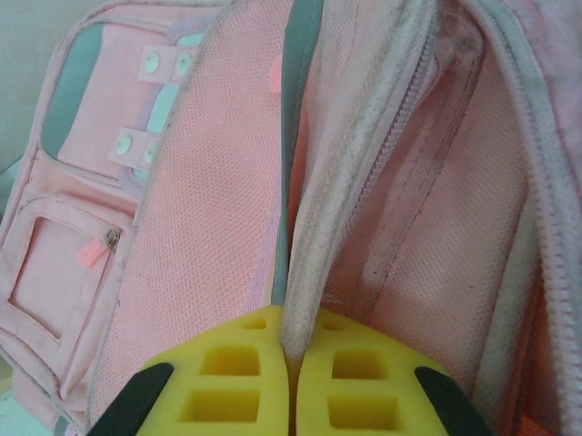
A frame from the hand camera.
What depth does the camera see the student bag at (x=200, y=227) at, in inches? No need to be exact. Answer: about 5 inches
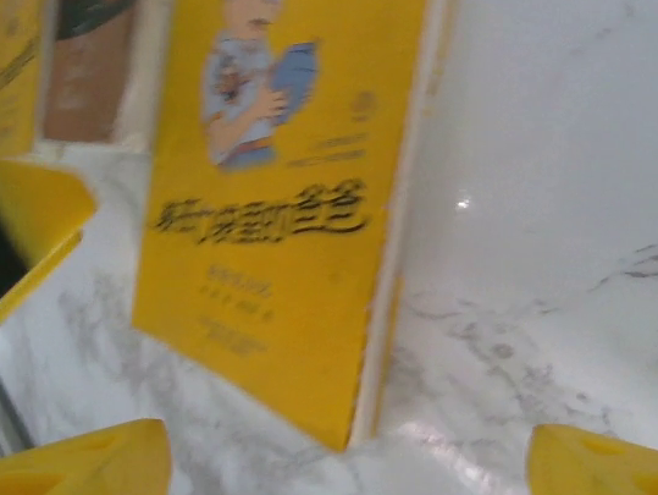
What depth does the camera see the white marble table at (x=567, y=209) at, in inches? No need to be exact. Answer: about 5 inches
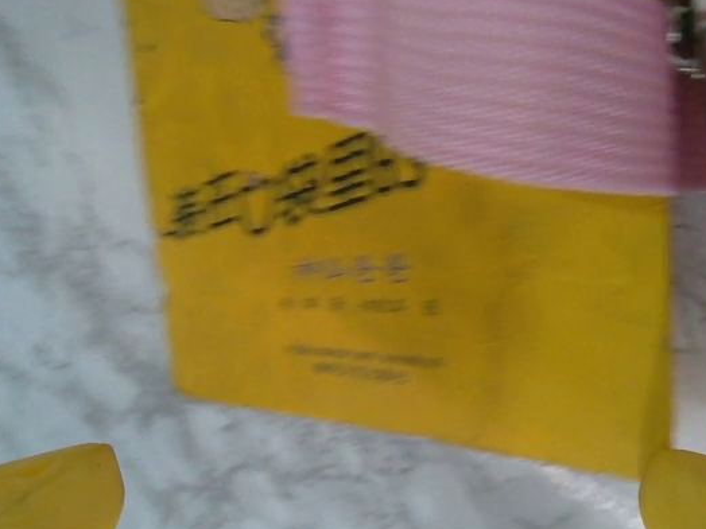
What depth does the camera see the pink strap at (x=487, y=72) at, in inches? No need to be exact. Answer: about 3 inches
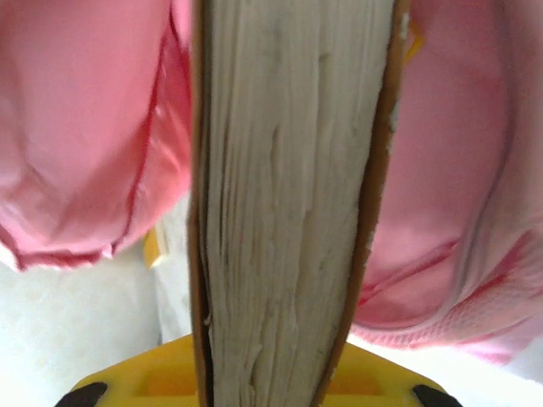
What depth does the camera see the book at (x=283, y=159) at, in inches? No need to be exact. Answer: about 2 inches
